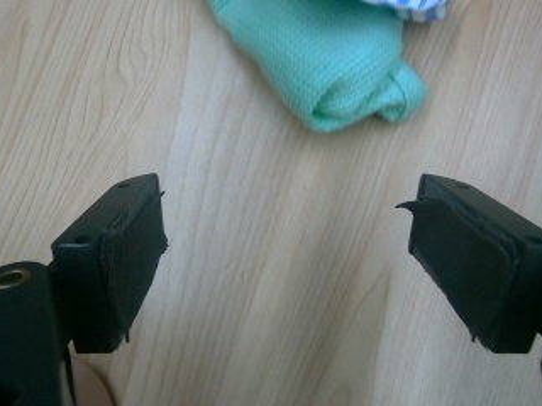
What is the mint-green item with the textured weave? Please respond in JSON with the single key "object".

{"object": "cloth"}

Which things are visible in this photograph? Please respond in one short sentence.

The photograph shows a mint-green cloth, part of a blue-and-white patterned item, two black gripper fingers, a partly visible rounded brownish item and a light wood-grain surface.

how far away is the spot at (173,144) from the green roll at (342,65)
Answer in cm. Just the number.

9.0

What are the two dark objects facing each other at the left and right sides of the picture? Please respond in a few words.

The gripper's black fingers

